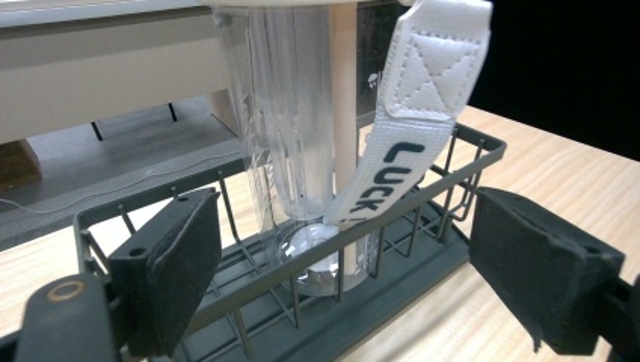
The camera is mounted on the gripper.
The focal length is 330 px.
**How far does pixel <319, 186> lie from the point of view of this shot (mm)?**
142 mm

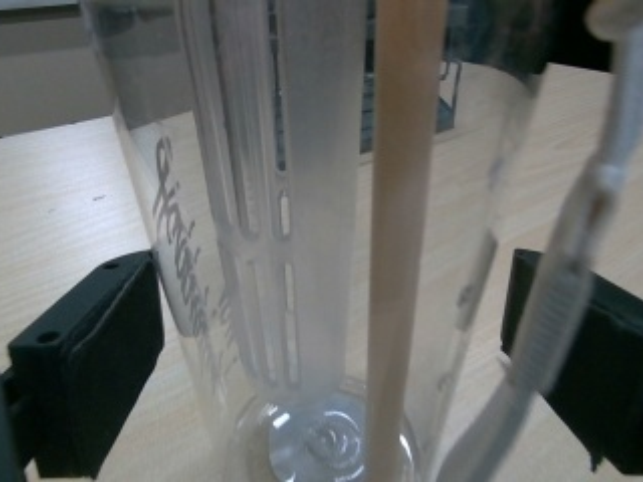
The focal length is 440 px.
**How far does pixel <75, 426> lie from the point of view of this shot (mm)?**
63 mm

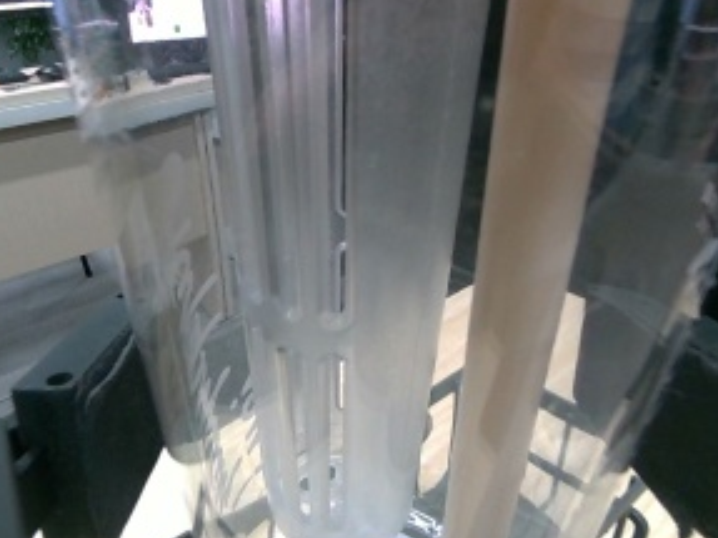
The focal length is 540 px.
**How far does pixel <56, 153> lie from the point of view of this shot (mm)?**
1296 mm

